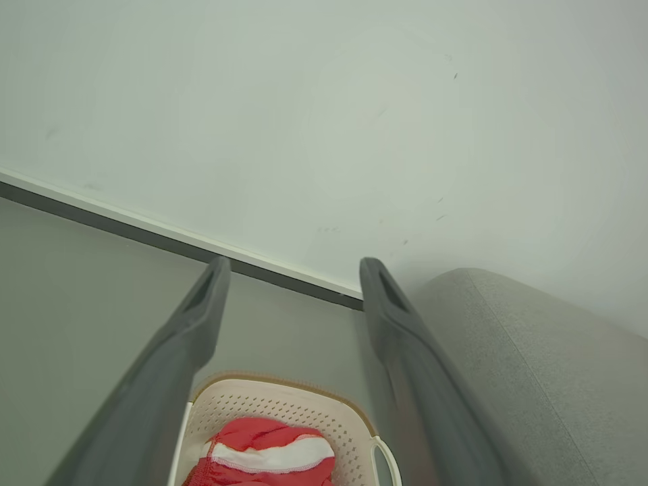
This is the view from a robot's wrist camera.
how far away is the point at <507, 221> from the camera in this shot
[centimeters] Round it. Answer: 80 centimetres.
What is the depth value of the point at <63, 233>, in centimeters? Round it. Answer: 59 centimetres.
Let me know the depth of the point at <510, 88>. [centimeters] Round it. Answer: 62 centimetres.
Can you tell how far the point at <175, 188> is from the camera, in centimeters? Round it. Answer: 63 centimetres.
